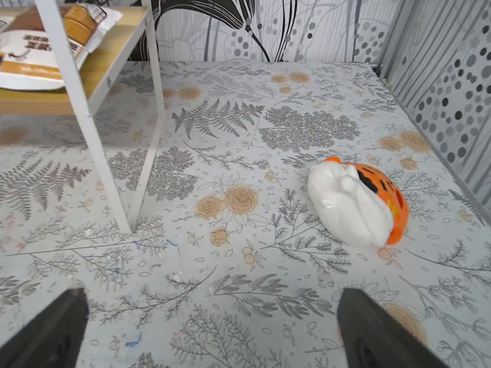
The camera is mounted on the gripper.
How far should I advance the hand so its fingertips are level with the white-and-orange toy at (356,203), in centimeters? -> Around 14.3 cm
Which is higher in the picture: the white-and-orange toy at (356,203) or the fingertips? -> The white-and-orange toy at (356,203)
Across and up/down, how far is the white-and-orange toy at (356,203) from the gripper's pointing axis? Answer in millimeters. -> 130 mm to the right, then 69 mm down
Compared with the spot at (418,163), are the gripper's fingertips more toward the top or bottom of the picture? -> Bottom
